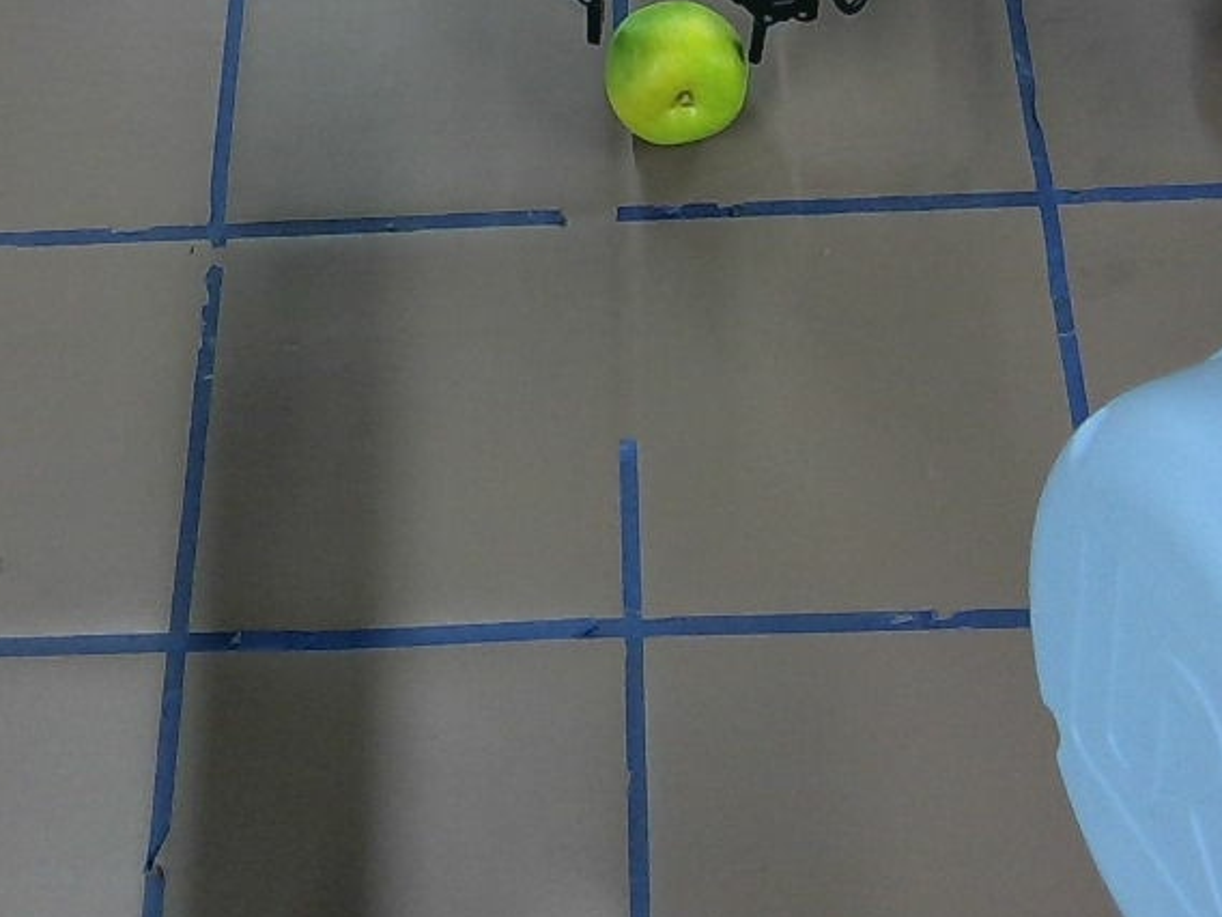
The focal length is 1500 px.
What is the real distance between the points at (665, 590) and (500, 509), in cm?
9.9
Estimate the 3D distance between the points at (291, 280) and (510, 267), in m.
0.129
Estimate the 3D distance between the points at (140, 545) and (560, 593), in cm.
23.1
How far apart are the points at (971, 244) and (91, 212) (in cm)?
52.1
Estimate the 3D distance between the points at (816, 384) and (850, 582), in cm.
11.0
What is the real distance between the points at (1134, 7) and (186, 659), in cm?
67.0
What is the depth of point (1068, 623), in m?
0.311
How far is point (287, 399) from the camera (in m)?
0.847
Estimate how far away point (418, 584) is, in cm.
79.8
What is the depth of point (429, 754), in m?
0.767
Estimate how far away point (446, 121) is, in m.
0.916
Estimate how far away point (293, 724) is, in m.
0.773
